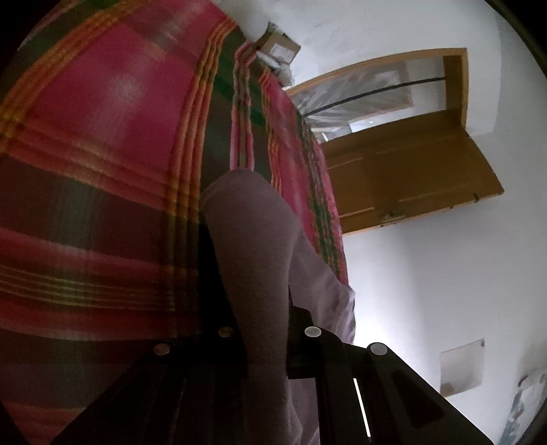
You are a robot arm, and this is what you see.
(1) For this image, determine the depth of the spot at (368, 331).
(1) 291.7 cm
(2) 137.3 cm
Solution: 2
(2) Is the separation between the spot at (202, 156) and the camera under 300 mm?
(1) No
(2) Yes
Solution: 2
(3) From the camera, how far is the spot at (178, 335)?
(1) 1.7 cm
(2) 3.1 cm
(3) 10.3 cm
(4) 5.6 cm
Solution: 3
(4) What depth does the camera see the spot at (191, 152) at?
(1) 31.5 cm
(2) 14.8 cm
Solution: 2
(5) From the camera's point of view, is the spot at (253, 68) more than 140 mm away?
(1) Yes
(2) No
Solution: 1
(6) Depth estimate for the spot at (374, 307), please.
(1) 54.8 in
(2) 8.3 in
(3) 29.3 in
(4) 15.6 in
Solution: 1
